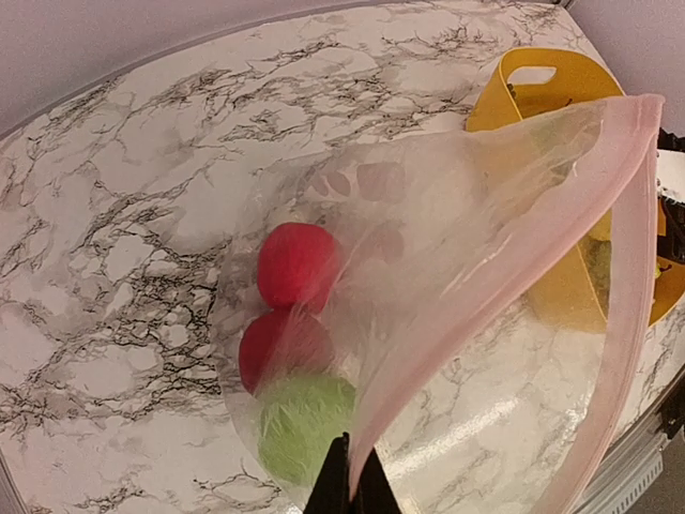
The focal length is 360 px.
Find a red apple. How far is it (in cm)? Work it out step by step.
Pixel: (298, 268)
Edges: (258, 262), (339, 271)
Size in the image = sqrt((339 - 258)^2 + (271 - 262)^2) = 81 px
Actual size ≈ 6.5 cm
Depth = focal length * actual size / size in the image = 360 * 6.5 / 81 = 28.9 cm
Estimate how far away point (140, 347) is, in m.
0.306
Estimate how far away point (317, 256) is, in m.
0.275
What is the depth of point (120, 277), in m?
0.315
